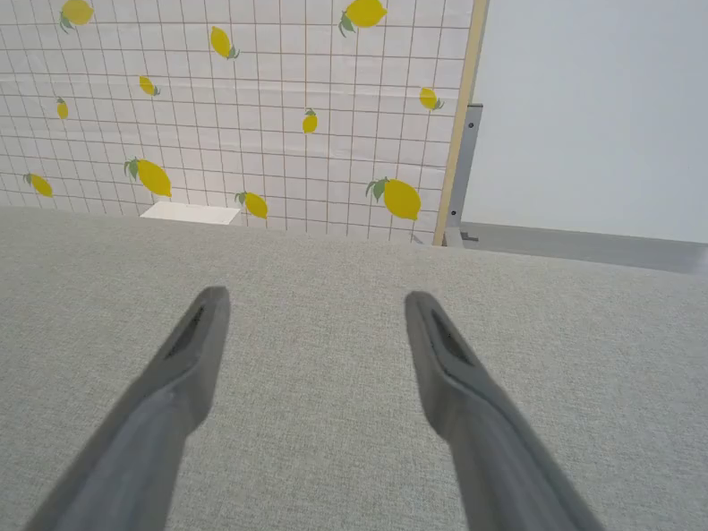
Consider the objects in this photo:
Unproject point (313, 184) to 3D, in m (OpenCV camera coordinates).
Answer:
(-0.089, -0.178, 0.953)

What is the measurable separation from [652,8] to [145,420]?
3.719 ft

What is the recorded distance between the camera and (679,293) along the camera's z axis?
0.428 m

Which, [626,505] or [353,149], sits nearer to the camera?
[626,505]

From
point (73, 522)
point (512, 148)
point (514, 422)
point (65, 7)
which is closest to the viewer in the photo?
point (73, 522)

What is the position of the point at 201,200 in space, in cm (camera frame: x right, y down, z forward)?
(-36.0, -15.5, 100.6)

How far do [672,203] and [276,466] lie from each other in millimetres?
1164

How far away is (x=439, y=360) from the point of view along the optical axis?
0.275ft

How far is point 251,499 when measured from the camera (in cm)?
22.1

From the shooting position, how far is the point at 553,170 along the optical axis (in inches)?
41.94

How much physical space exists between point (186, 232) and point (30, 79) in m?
0.791

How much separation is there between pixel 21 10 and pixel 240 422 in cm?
104.1

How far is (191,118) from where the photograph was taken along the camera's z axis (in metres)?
0.904

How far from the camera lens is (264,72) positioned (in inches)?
33.12

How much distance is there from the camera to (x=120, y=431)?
60mm

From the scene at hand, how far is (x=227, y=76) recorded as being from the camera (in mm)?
853

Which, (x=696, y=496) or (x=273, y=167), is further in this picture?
(x=273, y=167)

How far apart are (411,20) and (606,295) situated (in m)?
0.596

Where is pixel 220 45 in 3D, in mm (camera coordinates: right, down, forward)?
(-259, -430, 823)

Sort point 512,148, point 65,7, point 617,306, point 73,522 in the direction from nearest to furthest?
point 73,522 → point 617,306 → point 65,7 → point 512,148

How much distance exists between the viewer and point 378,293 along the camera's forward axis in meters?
0.376

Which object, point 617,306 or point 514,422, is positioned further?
point 617,306

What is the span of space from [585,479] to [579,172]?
95.8cm
